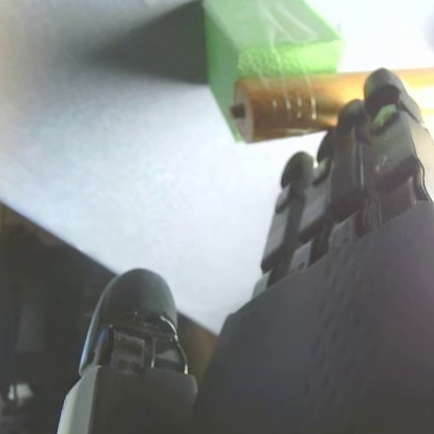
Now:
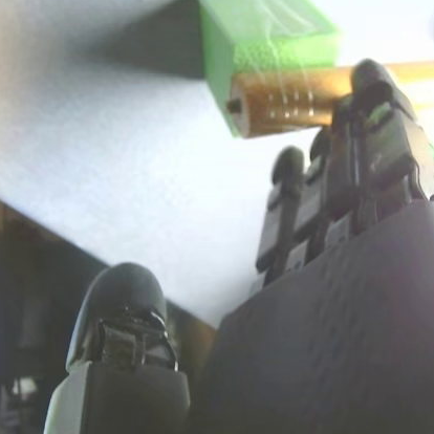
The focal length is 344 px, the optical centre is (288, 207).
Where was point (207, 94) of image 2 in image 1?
[209, 99]
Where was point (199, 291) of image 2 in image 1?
[199, 295]
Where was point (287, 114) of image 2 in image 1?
[291, 120]
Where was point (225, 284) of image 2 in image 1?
[225, 288]
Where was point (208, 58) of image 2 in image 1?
[211, 63]
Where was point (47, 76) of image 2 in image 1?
[52, 79]
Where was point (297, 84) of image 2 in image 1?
[299, 90]
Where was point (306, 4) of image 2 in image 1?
[309, 12]
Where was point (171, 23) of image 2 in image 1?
[175, 29]
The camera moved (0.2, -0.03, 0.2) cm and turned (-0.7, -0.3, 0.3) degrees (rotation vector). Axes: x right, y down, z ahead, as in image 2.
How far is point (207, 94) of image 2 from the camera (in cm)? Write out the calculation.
In image 1: (209, 99)
Lens distortion: small
Without the rotation = (209, 99) rotated by (0.7, 0.3, -0.3) degrees = (210, 95)
Parallax in x = 210 - 207 = 3 px, too small to triangulate
Depth ≈ 24.5 cm
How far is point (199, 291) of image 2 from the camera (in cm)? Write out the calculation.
In image 1: (199, 295)
Lens distortion: small
Without the rotation = (199, 295) rotated by (0.7, 0.3, -0.3) degrees = (202, 291)
Parallax in x = 202 - 199 = 3 px, too small to triangulate
Depth ≈ 44.0 cm
